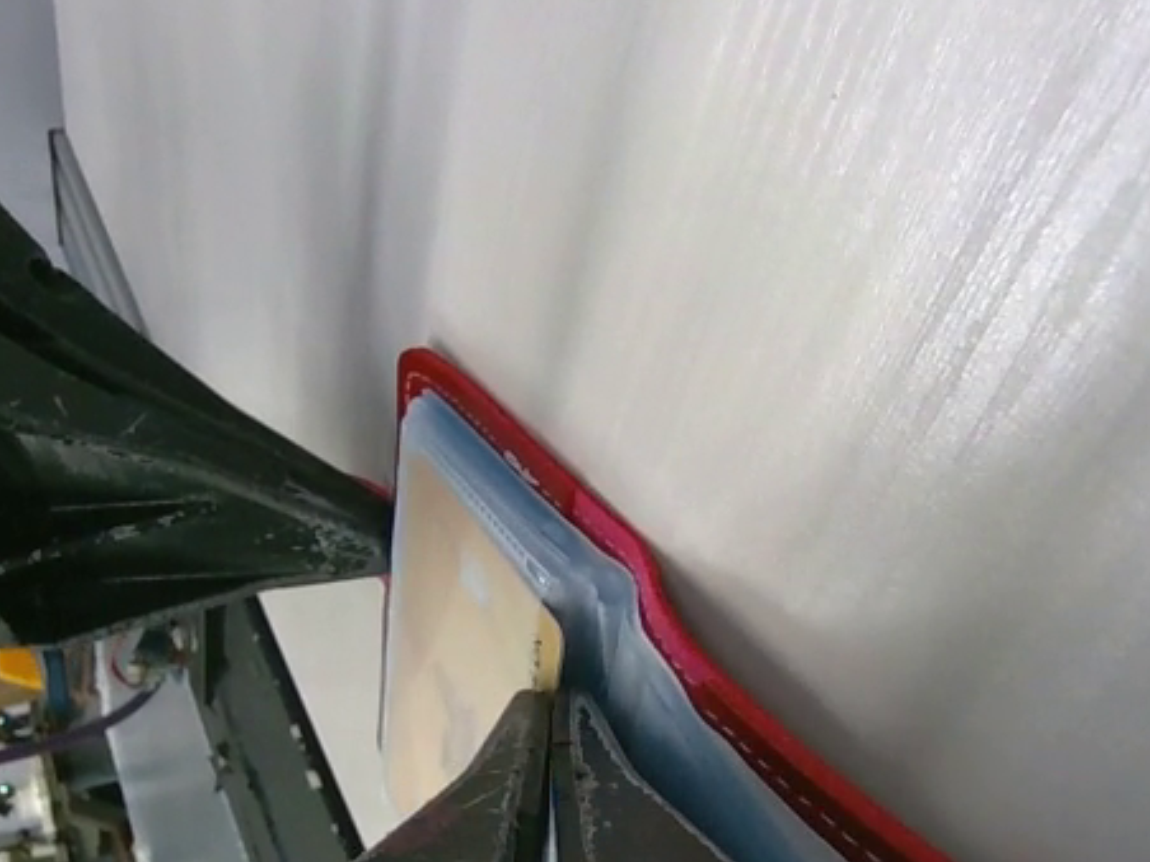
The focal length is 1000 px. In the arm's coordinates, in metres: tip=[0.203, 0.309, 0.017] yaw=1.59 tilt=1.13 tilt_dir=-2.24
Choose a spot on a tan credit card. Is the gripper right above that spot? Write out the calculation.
Tan credit card: pixel (474, 642)
Going straight down, the gripper lands at: (601, 699)
Gap right in the picture ≈ -0.022 m
Gap up in the picture ≈ 0.004 m
Picture right, in the arm's axes = (cos(yaw), sin(yaw)) = (cos(1.59), sin(1.59)) = (-0.019, 1.000)
Picture up, in the arm's axes = (-sin(yaw), cos(yaw)) = (-1.000, -0.019)
Move = gap right × picture right + gap up × picture up = -0.022 × (-0.019, 1.000) + 0.004 × (-1.000, -0.019) = (-0.004, -0.022) m
New position = tip + move = (0.203, 0.309) + (-0.004, -0.022) = (0.199, 0.287) m
Distance to move = √((-0.004)² + (-0.022)²) = 0.022 m
Lined up (within 0.02 m)? 0.022 ≥ 0.02, so no
